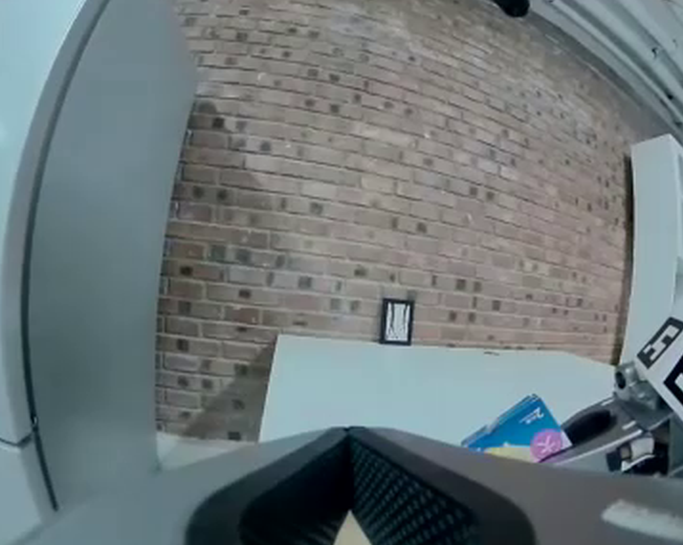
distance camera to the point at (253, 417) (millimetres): 851
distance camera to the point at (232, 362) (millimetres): 839
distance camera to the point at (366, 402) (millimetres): 471
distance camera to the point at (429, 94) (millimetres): 967
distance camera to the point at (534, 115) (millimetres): 1078
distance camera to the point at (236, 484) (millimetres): 58
